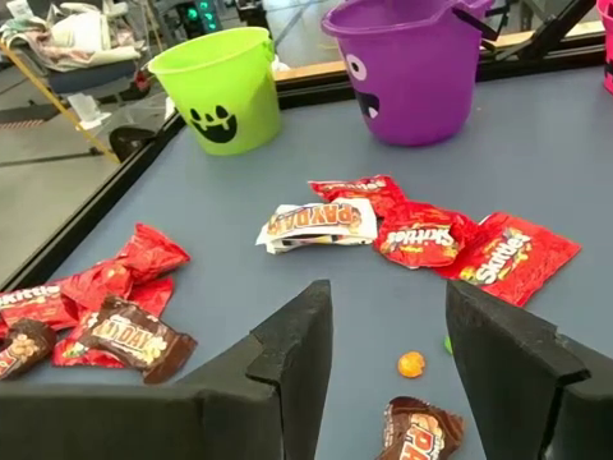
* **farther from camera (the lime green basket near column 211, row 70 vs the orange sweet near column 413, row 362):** the lime green basket
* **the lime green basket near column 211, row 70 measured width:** 0.117 m
